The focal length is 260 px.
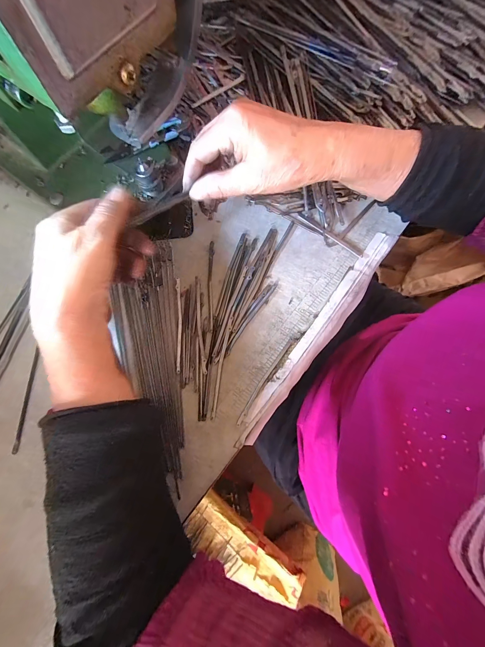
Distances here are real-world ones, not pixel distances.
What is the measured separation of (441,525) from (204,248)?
27.5 centimetres

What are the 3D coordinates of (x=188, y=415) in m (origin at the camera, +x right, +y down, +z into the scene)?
(-0.051, 0.086, 0.246)

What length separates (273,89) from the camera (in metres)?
0.29

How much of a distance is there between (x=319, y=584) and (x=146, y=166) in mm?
931

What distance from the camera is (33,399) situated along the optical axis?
253 millimetres

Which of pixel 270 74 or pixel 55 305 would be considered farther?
pixel 270 74

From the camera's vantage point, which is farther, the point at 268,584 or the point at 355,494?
the point at 268,584

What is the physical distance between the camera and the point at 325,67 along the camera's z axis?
0.919 feet

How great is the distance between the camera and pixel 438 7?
0.31 metres

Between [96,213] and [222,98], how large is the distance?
0.23m

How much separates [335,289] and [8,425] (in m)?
0.34

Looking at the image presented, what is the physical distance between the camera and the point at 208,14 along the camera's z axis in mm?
336

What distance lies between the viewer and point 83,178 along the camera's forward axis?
10.68 inches

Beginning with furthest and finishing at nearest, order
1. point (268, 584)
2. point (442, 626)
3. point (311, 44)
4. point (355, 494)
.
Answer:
point (268, 584) > point (311, 44) > point (355, 494) > point (442, 626)

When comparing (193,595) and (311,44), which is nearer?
(193,595)

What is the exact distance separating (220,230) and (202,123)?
13.3cm

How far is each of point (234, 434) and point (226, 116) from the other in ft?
0.84

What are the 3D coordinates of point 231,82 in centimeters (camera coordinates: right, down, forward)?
(-1.3, -27.9, 30.5)

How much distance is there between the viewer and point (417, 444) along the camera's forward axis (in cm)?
18.6

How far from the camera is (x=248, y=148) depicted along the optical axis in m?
0.20

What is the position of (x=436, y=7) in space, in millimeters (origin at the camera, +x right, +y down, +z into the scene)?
(229, -373, 311)

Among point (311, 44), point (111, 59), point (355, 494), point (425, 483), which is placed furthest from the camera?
point (311, 44)

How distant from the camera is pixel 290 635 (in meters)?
0.13
